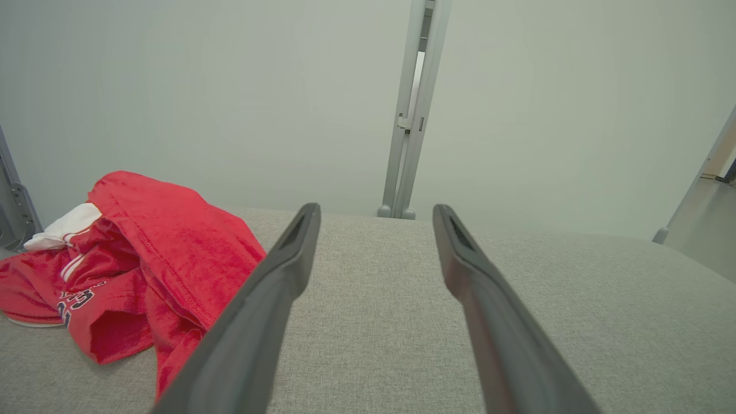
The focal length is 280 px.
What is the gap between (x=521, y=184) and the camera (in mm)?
813

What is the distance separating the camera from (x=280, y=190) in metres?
0.78

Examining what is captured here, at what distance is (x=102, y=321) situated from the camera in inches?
7.80

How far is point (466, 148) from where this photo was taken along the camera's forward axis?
0.76m

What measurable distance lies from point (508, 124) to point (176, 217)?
0.76 metres

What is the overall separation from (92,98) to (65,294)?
2.096 feet

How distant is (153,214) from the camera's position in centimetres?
25.3

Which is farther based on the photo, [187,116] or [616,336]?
[187,116]

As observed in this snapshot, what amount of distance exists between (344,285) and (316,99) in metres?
0.51

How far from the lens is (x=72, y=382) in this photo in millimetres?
194

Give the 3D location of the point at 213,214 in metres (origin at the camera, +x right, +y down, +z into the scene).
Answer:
(-0.157, 0.018, 0.284)

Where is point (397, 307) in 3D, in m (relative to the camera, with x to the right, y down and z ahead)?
(0.032, 0.116, 0.293)

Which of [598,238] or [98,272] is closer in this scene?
[98,272]

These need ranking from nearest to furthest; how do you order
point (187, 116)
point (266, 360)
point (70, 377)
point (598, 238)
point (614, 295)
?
point (266, 360)
point (70, 377)
point (614, 295)
point (598, 238)
point (187, 116)

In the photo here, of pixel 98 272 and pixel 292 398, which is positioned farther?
pixel 98 272

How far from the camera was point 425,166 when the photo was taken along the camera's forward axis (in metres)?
0.77

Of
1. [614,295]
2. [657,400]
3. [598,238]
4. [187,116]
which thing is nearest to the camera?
[657,400]

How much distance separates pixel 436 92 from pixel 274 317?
71.1 centimetres

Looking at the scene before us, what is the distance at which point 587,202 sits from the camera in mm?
860

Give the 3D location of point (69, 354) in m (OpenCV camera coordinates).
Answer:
(-0.242, 0.128, 0.212)

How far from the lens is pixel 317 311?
278 mm

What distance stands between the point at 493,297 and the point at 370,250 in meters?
0.32

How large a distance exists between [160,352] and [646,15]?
1109 mm
